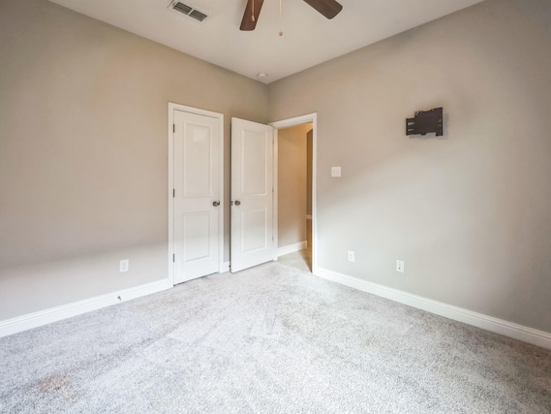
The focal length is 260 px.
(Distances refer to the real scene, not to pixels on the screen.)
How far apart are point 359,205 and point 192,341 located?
2108 mm

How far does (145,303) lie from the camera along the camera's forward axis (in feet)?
8.32

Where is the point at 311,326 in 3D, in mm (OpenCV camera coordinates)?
(295, 992, 2168)

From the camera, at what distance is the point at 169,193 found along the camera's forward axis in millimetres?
2872

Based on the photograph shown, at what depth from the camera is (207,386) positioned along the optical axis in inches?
59.1

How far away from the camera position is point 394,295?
2.67 m

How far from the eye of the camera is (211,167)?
10.6 ft

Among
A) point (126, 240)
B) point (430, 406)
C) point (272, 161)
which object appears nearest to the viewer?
point (430, 406)

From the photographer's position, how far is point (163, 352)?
1802 mm

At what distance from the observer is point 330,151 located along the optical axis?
314cm

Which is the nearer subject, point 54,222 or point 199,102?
point 54,222

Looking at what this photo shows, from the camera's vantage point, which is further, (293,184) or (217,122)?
(293,184)

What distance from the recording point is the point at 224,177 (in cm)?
340

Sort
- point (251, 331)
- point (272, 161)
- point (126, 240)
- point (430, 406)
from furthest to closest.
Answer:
point (272, 161) > point (126, 240) > point (251, 331) > point (430, 406)

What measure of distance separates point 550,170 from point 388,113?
1306mm

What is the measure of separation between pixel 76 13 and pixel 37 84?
741mm

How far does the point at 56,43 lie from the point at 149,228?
1.78m

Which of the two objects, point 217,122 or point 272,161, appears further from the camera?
point 272,161

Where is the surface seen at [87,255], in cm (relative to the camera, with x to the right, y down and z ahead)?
(-173, 44, 234)

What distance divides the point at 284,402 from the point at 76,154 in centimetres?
251

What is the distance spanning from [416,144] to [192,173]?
2410mm

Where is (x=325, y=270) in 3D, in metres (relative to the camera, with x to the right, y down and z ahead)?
(0.63, 0.80, 3.26)

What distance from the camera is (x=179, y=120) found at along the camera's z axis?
2.92 metres
